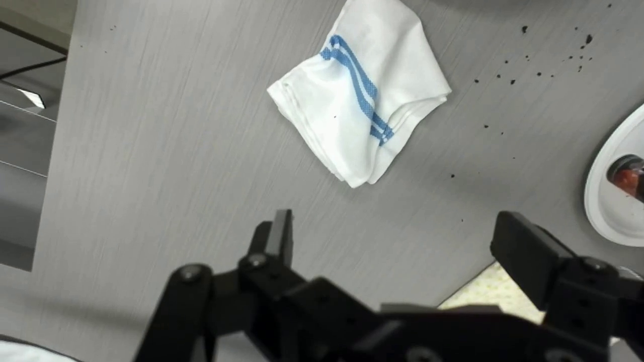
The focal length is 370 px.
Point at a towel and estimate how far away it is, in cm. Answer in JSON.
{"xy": [361, 95], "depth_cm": 39.3}
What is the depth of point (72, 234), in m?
0.468
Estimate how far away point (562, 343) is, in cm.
7.6
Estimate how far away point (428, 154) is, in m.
0.433
